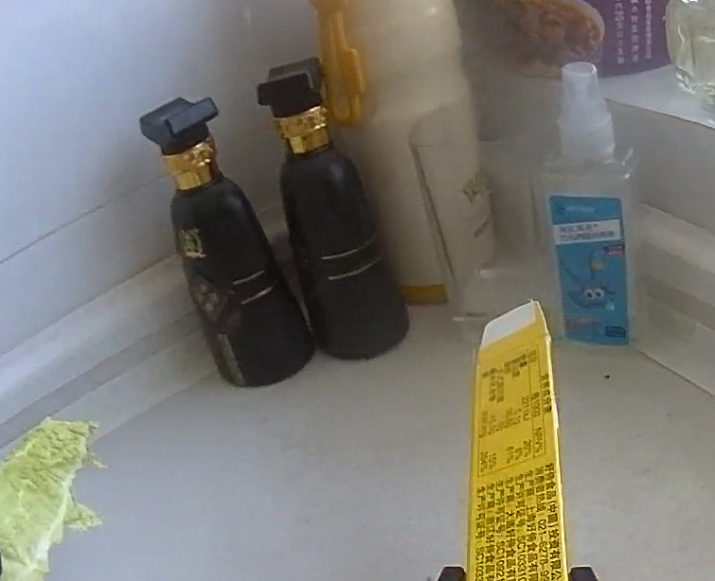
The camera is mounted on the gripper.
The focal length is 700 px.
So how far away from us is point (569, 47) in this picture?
13.4 inches
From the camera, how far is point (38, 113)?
13.2 inches
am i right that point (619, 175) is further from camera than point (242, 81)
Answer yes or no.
No
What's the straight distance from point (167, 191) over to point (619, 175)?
9.4 inches
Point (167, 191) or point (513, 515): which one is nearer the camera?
Point (513, 515)
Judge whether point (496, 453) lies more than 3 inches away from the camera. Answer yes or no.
Yes
